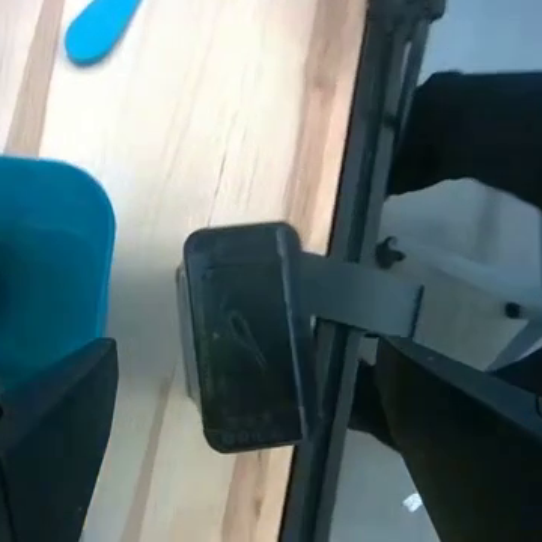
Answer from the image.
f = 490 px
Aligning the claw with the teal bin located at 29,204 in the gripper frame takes 3 inches left and 1 inch up.
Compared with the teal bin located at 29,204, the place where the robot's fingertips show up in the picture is lower.
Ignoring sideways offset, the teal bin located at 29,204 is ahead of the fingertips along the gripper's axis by 3 inches.
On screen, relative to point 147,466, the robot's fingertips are higher.
